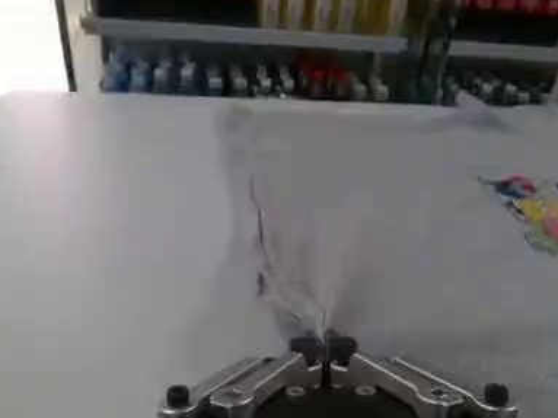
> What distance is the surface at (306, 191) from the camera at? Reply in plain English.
The camera is separated from the surface at (306, 191) by 45cm.
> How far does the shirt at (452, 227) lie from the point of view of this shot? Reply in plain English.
From the lens, the shirt at (452, 227) is about 41cm away.
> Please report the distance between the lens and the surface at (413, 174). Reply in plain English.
Measured from the camera, the surface at (413, 174) is 50cm away.
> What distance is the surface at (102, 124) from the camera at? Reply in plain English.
The distance between the lens and the surface at (102, 124) is 55cm.
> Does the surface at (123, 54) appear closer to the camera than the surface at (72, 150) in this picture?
No
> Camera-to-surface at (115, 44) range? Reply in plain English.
The distance between the lens and the surface at (115, 44) is 155cm.
